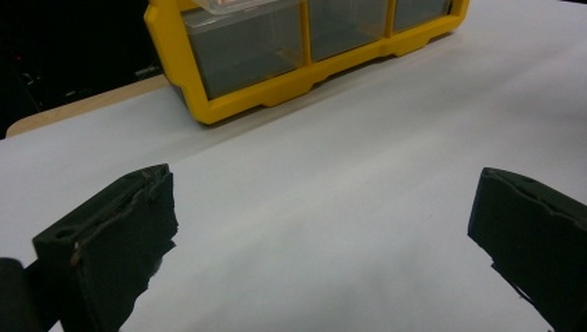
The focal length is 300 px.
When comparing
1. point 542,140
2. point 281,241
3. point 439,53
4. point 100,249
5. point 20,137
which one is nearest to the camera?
point 100,249

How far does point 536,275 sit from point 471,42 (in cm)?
42.9

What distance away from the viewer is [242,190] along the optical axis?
235mm

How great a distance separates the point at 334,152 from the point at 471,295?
0.461ft

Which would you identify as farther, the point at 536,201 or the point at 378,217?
the point at 378,217

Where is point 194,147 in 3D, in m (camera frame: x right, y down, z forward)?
(-0.093, -0.018, 0.283)

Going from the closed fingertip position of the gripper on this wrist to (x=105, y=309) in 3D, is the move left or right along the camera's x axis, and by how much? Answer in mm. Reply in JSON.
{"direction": "left", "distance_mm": 49}

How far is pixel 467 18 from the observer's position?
46.7 cm

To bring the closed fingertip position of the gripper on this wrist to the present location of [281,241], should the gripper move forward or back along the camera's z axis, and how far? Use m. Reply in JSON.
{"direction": "forward", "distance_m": 0.084}

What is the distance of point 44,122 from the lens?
1.232ft

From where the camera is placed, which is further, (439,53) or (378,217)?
(439,53)

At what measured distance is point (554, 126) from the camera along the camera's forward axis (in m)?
0.259

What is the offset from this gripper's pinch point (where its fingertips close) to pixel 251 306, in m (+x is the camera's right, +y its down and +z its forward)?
(-0.033, 0.071, 0.054)

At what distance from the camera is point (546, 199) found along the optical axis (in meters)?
0.065

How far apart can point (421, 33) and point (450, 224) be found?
0.949 feet

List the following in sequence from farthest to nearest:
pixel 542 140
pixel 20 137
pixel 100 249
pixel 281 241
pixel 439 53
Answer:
pixel 439 53 > pixel 20 137 > pixel 542 140 > pixel 281 241 > pixel 100 249

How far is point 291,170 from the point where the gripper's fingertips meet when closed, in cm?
13.3

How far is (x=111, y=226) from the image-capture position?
0.064 m

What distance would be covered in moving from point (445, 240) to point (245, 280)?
0.125m

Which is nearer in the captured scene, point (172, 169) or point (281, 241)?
point (281, 241)

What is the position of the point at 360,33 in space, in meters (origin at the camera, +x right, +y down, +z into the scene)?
(0.078, -0.155, 0.350)

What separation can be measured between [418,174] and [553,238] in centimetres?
17.3

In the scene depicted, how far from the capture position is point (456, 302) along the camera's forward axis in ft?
0.522

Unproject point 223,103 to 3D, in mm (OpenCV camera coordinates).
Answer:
(-68, -62, 292)

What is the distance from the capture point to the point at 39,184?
0.262 meters

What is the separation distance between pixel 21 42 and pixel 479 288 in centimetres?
188.4

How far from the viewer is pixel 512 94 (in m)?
0.300
